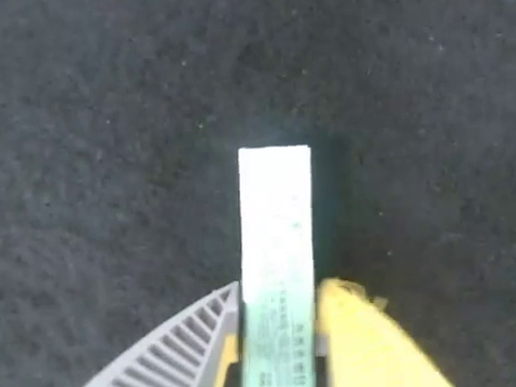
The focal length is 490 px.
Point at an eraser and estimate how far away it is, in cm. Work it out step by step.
Location: (276, 220)
Edges: (241, 278), (313, 278)
Apparent span = 313 - 241 = 72 px
Physical span ≈ 1.7 cm
Distance = focal length × physical span / apparent span = 490 × 1.7 / 72 = 11.6 cm
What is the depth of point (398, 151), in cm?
12.8
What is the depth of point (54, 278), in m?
0.132
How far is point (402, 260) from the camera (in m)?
0.130
